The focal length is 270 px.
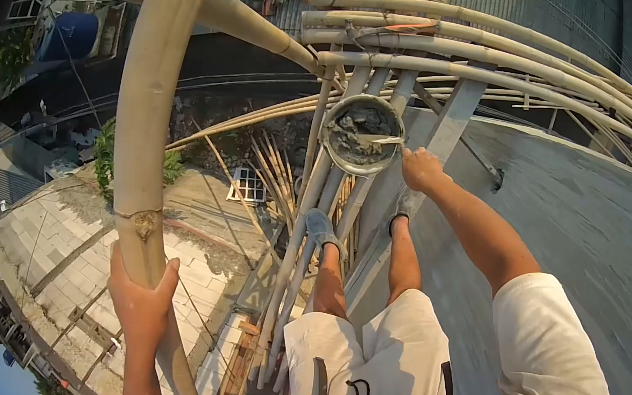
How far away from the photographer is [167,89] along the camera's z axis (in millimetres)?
181

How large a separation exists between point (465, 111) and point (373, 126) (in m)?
0.433

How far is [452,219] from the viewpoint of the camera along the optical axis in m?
0.386

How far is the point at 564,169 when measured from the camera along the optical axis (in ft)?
2.076

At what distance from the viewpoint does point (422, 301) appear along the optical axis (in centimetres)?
66.8

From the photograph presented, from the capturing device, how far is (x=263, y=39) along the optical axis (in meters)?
0.449

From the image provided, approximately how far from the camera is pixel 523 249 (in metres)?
0.265

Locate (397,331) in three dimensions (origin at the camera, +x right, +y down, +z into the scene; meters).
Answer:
(0.200, 0.343, 0.597)

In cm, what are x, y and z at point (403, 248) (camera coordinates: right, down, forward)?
(31.2, 18.2, 90.1)

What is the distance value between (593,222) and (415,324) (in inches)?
24.81

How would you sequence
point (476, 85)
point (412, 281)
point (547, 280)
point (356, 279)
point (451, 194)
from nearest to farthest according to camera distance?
point (547, 280) < point (451, 194) < point (412, 281) < point (476, 85) < point (356, 279)

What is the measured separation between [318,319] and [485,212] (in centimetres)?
55.3

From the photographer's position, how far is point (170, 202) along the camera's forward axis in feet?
14.908

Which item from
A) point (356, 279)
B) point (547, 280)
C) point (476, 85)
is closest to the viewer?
point (547, 280)

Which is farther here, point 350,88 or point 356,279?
point 356,279

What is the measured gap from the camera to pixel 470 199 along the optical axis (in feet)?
1.224

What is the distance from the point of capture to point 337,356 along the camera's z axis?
583 mm

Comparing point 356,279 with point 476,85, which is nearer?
point 476,85

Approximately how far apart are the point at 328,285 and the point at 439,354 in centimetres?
46.8

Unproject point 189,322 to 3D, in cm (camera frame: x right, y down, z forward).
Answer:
(-146.1, 133.9, 248.5)

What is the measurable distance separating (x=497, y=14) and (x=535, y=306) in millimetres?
5294

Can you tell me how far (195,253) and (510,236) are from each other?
3949mm
